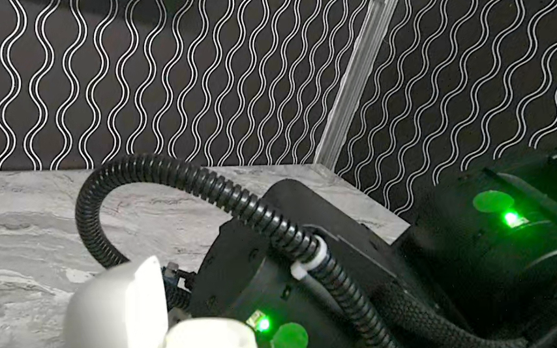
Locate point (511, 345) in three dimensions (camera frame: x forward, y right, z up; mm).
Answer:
(167, 79, -56)

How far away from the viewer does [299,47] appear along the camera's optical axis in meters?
0.893

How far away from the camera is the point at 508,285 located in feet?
0.574

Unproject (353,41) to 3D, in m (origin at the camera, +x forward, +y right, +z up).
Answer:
(0.993, 0.156, 0.275)

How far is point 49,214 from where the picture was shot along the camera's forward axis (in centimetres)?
50.7

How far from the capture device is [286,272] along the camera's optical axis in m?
0.155

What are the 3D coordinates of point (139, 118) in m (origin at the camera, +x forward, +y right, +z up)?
(0.709, -0.238, 0.088)

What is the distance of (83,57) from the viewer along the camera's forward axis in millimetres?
604

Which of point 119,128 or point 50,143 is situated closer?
point 50,143

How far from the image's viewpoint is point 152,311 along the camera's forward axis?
0.082 meters

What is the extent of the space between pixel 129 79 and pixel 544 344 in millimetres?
634

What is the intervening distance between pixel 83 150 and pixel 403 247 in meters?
0.576

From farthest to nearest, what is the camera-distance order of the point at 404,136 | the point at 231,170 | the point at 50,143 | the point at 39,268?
the point at 404,136, the point at 231,170, the point at 50,143, the point at 39,268

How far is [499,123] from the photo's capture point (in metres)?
0.830

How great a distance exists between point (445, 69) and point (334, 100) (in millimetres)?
240

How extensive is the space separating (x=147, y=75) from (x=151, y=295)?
65.6 centimetres

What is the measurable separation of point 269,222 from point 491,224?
10.7cm

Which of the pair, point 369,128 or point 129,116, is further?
point 369,128

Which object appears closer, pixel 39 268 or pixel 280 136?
pixel 39 268

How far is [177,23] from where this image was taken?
0.686 m

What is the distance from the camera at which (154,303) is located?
0.275ft

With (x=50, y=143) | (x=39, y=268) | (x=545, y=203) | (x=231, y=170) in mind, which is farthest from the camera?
(x=231, y=170)
